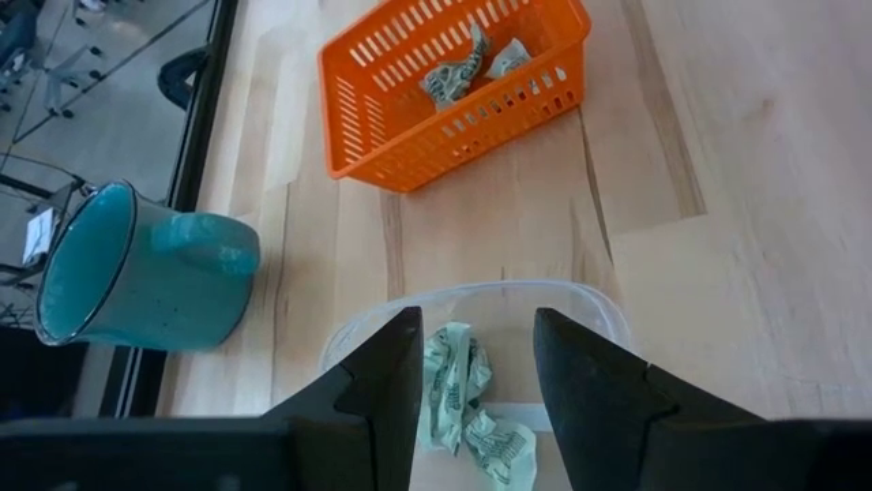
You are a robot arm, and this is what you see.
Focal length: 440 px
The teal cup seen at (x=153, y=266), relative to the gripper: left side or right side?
Left.
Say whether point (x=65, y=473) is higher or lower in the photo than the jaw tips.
Lower.
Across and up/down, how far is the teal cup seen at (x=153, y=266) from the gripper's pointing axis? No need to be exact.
0.19 meters to the left, 0.05 meters down.
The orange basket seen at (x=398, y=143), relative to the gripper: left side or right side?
Left.
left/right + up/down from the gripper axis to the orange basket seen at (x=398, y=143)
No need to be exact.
0.03 meters to the left, 0.03 meters up.
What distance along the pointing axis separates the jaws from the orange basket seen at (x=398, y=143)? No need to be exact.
Approximately 0.14 meters.
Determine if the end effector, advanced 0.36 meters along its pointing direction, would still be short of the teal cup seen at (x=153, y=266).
No
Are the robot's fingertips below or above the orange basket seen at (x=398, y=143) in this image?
Below.
